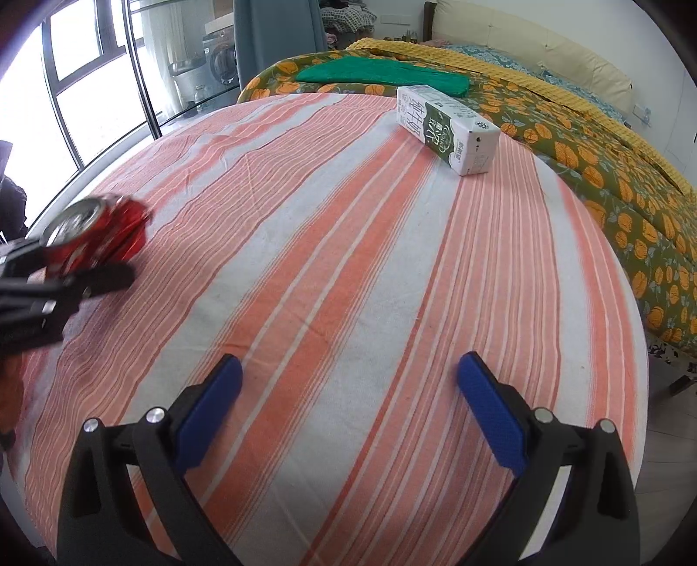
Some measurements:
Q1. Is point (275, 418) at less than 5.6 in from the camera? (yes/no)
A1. yes

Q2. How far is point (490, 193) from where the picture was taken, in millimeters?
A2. ~186 mm

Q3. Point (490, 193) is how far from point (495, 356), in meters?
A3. ~0.14 m

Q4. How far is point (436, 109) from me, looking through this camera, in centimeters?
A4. ~19 cm

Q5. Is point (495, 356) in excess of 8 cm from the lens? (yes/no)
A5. yes

